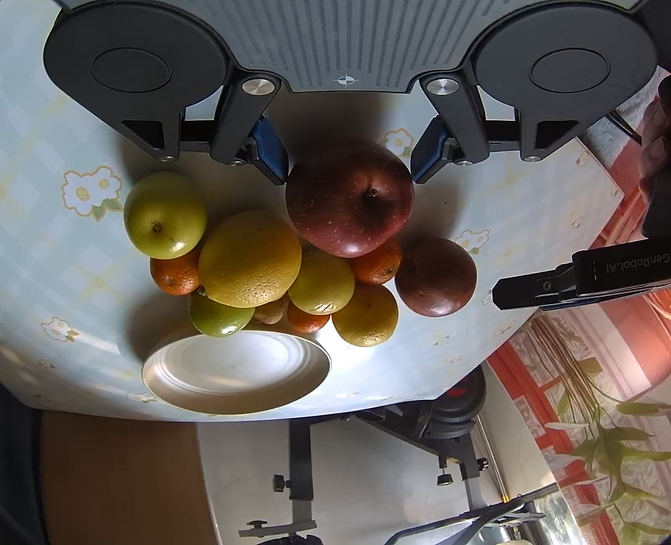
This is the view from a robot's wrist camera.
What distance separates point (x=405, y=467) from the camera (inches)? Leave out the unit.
40.7
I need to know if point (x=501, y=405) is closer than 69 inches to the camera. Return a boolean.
True
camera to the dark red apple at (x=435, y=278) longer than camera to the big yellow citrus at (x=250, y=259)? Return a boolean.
True
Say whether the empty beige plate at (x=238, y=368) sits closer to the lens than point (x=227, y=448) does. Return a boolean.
True
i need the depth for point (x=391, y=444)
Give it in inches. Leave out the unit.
43.3
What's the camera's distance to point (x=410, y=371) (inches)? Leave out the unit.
18.5
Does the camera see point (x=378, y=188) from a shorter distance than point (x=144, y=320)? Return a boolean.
True
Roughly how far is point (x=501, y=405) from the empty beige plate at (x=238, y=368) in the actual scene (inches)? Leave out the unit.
50.4
